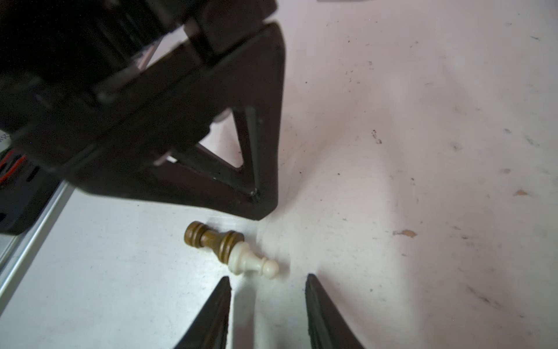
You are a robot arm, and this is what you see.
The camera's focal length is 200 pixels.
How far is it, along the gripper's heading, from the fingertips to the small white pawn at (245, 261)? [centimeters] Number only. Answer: 0.7
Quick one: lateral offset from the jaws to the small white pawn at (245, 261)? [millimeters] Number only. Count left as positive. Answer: +13
